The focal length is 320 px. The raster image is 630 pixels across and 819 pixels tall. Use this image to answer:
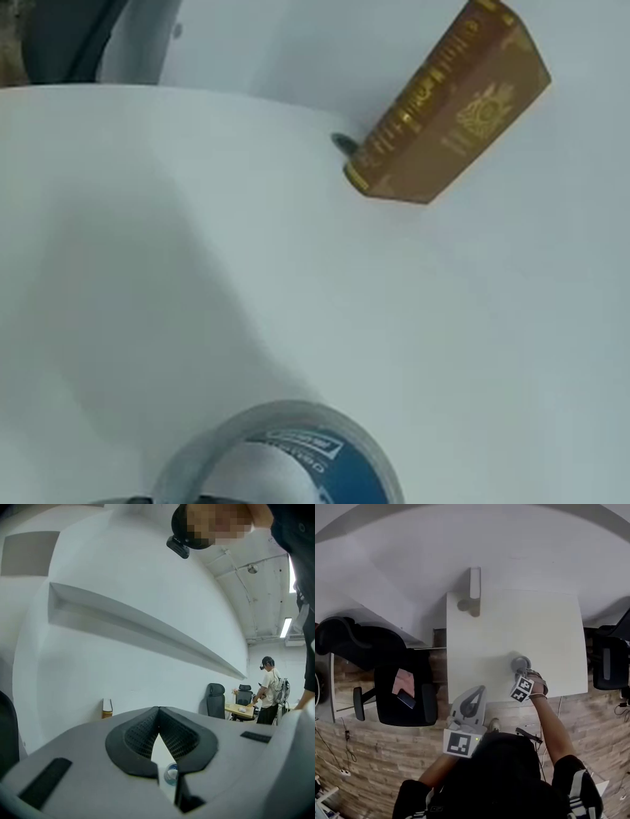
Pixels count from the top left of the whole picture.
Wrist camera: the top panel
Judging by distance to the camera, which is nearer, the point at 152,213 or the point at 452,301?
the point at 152,213

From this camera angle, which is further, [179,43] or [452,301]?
[179,43]

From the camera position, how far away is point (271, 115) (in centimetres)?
38.2

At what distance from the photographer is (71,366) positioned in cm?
10.5

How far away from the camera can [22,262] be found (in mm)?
118

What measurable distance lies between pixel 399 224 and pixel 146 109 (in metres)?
0.281

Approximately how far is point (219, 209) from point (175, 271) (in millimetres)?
70

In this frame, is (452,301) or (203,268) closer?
(203,268)

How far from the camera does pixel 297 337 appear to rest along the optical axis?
0.197m

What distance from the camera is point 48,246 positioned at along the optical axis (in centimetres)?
13.3

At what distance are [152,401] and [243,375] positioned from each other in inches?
2.04

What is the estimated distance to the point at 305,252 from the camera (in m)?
0.254

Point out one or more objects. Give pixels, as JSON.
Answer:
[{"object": "brown book", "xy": [450, 97]}]

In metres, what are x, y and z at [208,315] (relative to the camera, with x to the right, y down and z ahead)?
(-0.058, 0.034, 0.169)

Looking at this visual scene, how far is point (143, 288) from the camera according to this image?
15.4 cm

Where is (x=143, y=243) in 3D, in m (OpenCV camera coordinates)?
(-0.097, -0.009, 0.172)

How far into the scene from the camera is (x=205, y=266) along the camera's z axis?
0.189 meters

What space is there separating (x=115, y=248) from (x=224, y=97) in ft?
0.867
